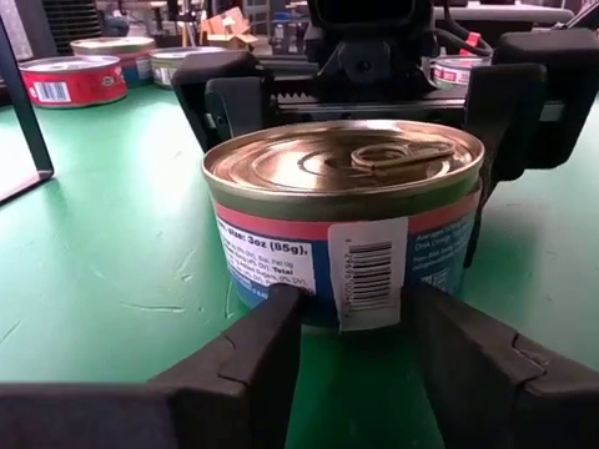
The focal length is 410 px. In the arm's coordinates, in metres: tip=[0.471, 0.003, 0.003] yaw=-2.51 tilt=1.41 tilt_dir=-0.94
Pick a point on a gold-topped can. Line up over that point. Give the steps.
Gold-topped can: at (346, 195)
Where the gripper would land: (357, 298)
Gap right in the picture ≈ -0.004 m
Gap up in the picture ≈ -0.002 m
Picture right, in the arm's axes = (cos(yaw), sin(yaw)) = (cos(-2.51), sin(-2.51)) = (-0.807, -0.590)
Picture up, in the arm's axes = (-sin(yaw), cos(yaw)) = (0.590, -0.807)
Move = gap right × picture right + gap up × picture up = -0.004 × (-0.807, -0.590) + (-0.002) × (0.590, -0.807) = (0.002, 0.004) m
Goal = tip + move = (0.471, 0.003) + (0.002, 0.004) = (0.473, 0.007) m
Distance to move = √(0.002² + 0.004²) = 0.004 m
Lined up before the move (within 0.02 m)? 0.004 < 0.02, so yes
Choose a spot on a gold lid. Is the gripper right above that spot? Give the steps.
Gold lid: at (340, 157)
Where the gripper would land: (357, 298)
Gap right in the picture ≈ -0.004 m
Gap up in the picture ≈ 0.035 m
Picture right, in the arm's axes = (cos(yaw), sin(yaw)) = (cos(-2.51), sin(-2.51)) = (-0.807, -0.590)
Picture up, in the arm's axes = (-sin(yaw), cos(yaw)) = (0.590, -0.807)
Move = gap right × picture right + gap up × picture up = -0.004 × (-0.807, -0.590) + 0.035 × (0.590, -0.807) = (0.024, -0.026) m
Goal = tip + move = (0.471, 0.003) + (0.024, -0.026) = (0.495, -0.023) m
Distance to move = √(0.024² + (-0.026)²) = 0.035 m
Lined up (within 0.02 m)? 0.035 ≥ 0.02, so no
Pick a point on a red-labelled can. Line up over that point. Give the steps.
Red-labelled can: at (71, 81)
Where the gripper would land: (357, 298)
Gap right in the picture ≈ -0.263 m
Gap up in the picture ≈ 0.343 m
Picture right, in the arm's axes = (cos(yaw), sin(yaw)) = (cos(-2.51), sin(-2.51)) = (-0.807, -0.590)
Picture up, in the arm's axes = (-sin(yaw), cos(yaw)) = (0.590, -0.807)
Move = gap right × picture right + gap up × picture up = -0.263 × (-0.807, -0.590) + 0.343 × (0.590, -0.807) = (0.415, -0.122) m
Goal = tip + move = (0.471, 0.003) + (0.415, -0.122) = (0.886, -0.119) m
Distance to move = √(0.415² + (-0.122)²) = 0.433 m
Lined up before the move (within 0.02 m)? 0.433 ≥ 0.02, so no
